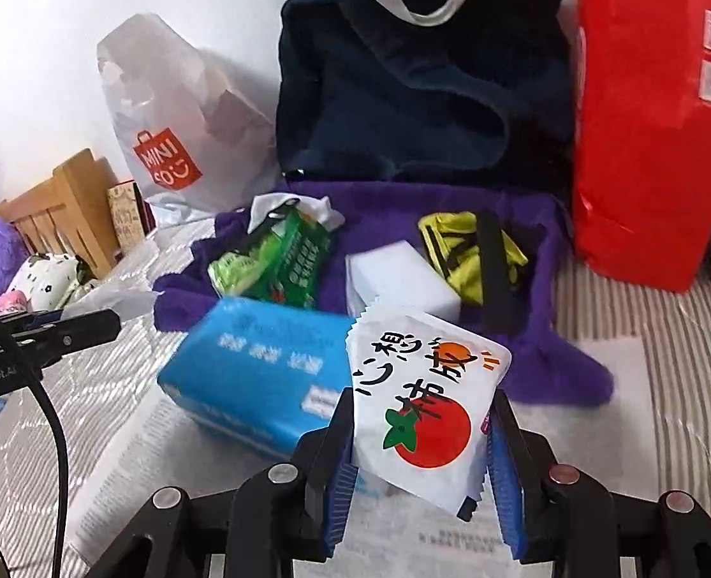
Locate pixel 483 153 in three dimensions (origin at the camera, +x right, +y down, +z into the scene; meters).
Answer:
(0.130, -0.143, 0.377)

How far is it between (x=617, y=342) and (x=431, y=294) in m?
0.138

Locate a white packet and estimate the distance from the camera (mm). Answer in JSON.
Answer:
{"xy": [426, 402], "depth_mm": 105}

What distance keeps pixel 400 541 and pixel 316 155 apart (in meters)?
0.394

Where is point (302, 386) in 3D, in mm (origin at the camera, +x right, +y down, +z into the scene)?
(-28, 50, 198)

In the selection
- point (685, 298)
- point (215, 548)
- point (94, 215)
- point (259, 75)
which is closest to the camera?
point (215, 548)

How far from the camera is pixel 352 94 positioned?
46.6 centimetres

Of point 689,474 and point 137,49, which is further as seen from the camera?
point 137,49

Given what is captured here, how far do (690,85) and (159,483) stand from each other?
452 millimetres

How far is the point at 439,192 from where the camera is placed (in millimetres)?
387

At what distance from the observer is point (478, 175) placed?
0.348 meters

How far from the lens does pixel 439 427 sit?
0.096 m

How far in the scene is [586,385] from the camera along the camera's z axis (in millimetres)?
204

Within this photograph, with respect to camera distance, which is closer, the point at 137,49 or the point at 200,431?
the point at 200,431

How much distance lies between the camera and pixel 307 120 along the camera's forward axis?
50.1cm

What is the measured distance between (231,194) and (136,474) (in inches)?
15.71

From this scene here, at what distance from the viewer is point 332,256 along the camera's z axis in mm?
386

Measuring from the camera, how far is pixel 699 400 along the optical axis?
176mm
